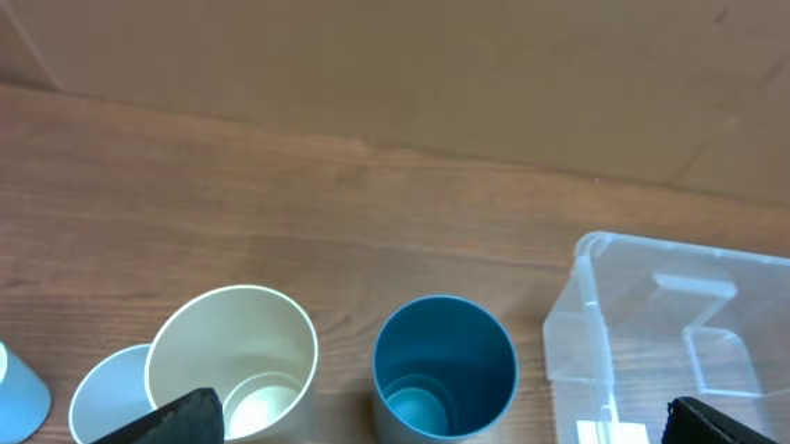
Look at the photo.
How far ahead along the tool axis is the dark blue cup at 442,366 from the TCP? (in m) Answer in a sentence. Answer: Measured along the approach axis, the fingertips are short of the dark blue cup at 442,366 by 0.237 m.
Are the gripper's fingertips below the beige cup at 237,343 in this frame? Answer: Yes.
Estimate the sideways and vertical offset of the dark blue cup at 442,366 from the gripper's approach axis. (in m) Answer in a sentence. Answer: To center the dark blue cup at 442,366 on the tool axis, the gripper moves 0.004 m left and 0.189 m down.
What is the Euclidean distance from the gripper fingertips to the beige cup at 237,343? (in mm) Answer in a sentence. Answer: Distance from the claw tips to the beige cup at 237,343 is estimated at 276 mm.
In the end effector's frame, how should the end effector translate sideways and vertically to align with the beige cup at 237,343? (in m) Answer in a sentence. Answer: The in-plane displacement from the gripper axis to the beige cup at 237,343 amounts to 0.151 m left and 0.129 m down.
